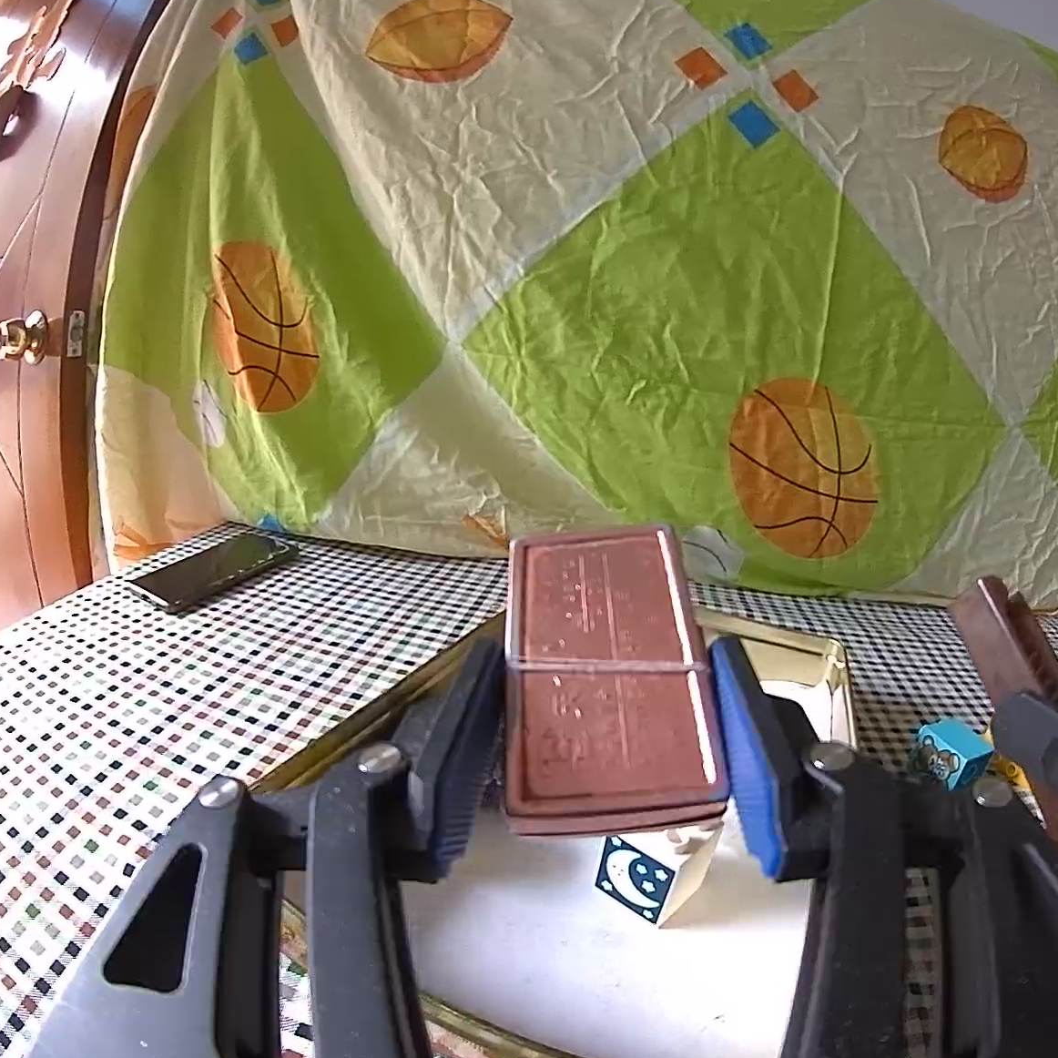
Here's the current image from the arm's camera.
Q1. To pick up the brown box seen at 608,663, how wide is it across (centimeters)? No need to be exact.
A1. ~4 centimeters

